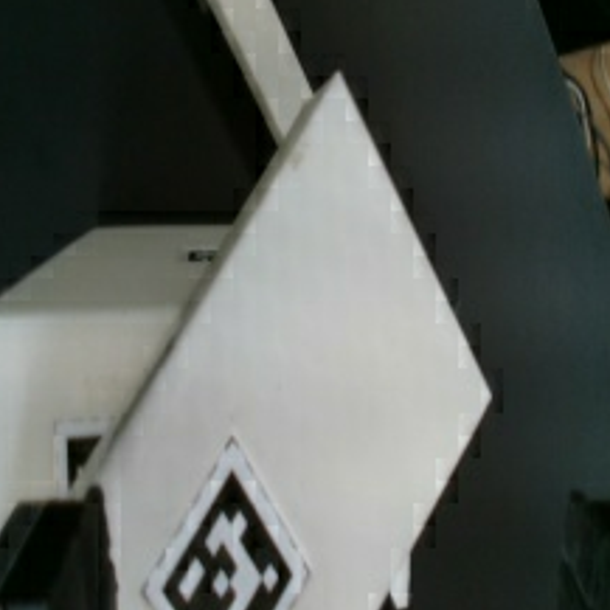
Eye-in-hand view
How far is it from point (358, 29) over to point (479, 493)? Answer in cm. -> 18.6
Compare point (504, 212) with point (254, 366): which one is closer to the camera? -> point (254, 366)
Is it the case that point (274, 333) lies farther from the camera than point (479, 493)? -> no
depth of point (361, 324)
Answer in cm. -> 9.8
Based on this photo, what's the distance between point (274, 333) and point (361, 324)? Answer in cm. -> 1.9
Where along the depth axis is point (307, 181), counting from the camera? Answer in cm. -> 9.2
Camera distance of point (358, 29)? Answer in cm. -> 25.5
